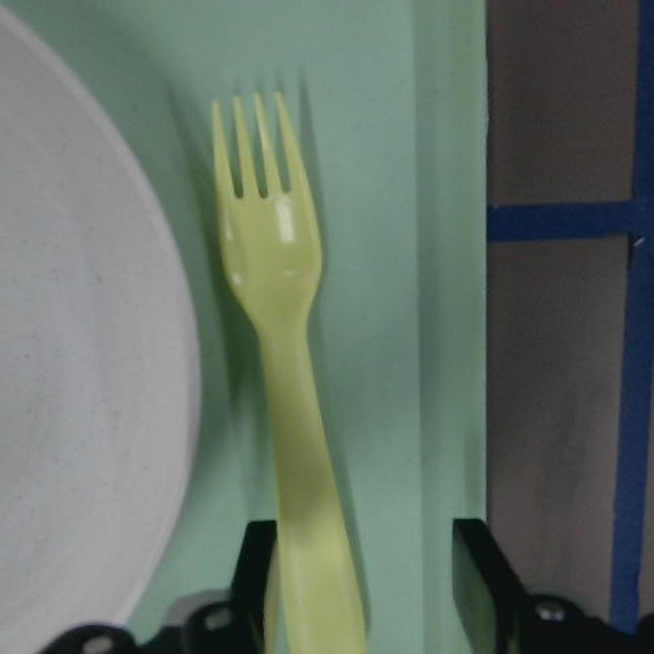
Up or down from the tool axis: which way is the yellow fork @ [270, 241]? You'd move up.
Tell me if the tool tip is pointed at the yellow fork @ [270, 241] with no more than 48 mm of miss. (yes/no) no
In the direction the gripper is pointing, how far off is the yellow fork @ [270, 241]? The yellow fork @ [270, 241] is 13 mm ahead.
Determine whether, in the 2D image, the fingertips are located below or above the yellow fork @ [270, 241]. The fingertips appear below the yellow fork @ [270, 241] in the 2D image.
